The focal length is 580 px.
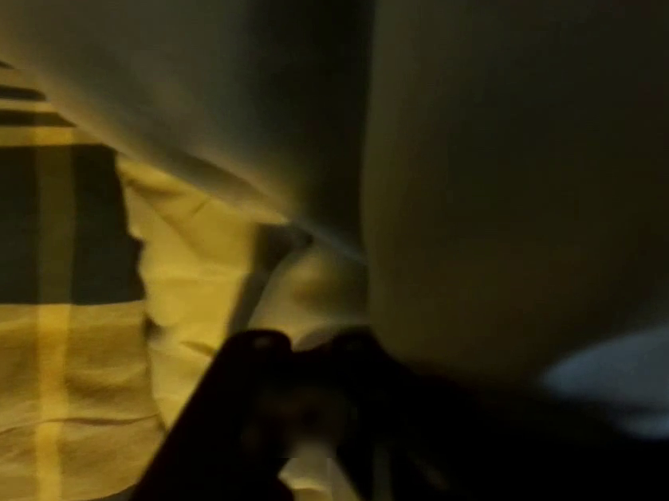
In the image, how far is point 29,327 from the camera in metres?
0.212

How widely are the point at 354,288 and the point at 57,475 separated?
209mm

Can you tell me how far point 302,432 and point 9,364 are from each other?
15.0cm

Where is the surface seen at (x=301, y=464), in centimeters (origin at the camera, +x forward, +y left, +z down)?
(12.1, 0.6, 4.3)

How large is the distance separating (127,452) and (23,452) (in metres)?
0.043

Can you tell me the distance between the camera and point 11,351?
0.713 feet

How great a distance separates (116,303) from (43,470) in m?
0.112

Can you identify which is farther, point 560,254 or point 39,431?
point 39,431

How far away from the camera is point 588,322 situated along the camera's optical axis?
0.293 feet

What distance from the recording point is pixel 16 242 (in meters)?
0.186

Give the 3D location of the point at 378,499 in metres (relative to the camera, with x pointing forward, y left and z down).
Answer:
(0.105, -0.008, 0.045)

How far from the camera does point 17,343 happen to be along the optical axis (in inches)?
8.48

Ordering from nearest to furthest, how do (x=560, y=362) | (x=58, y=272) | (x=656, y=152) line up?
(x=656, y=152), (x=560, y=362), (x=58, y=272)

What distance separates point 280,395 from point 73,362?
147mm

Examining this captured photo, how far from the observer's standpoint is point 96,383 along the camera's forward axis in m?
0.244

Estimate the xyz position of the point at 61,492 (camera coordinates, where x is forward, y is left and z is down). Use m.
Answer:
(0.294, 0.127, 0.114)

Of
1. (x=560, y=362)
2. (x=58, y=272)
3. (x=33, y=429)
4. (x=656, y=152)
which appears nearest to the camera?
(x=656, y=152)

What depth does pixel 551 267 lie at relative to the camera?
88 mm

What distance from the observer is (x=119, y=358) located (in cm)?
23.7

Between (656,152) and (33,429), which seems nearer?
(656,152)

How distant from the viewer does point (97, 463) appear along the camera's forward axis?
0.285m

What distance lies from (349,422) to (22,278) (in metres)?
0.130

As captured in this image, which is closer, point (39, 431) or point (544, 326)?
point (544, 326)
